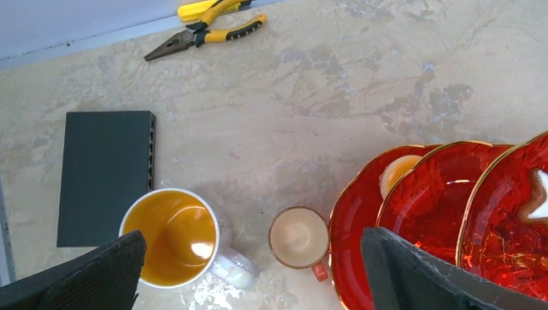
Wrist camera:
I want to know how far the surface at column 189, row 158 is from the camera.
around 450 millimetres
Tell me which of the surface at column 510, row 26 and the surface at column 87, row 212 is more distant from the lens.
the surface at column 510, row 26
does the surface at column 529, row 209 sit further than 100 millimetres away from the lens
yes
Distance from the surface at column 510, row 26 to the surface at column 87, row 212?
around 587 millimetres
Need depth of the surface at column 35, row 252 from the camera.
around 424 millimetres
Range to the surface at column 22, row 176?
around 443 millimetres
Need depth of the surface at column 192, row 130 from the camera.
around 457 millimetres
